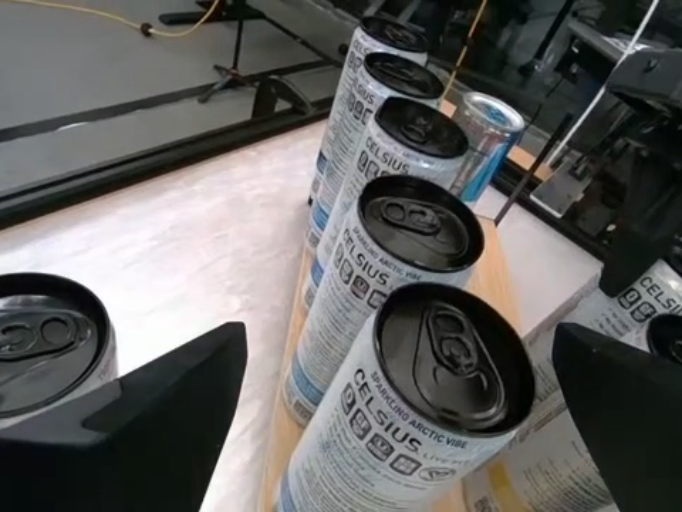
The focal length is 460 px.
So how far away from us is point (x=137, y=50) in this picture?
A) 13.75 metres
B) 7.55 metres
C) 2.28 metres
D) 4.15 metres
C
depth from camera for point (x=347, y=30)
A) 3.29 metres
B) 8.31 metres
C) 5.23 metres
A
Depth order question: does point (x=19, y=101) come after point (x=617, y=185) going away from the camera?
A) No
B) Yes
B
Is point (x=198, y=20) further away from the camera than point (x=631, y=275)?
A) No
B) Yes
B
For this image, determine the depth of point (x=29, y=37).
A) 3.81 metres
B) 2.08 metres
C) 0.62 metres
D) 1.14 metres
B
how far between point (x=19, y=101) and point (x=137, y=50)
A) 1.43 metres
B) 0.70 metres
B
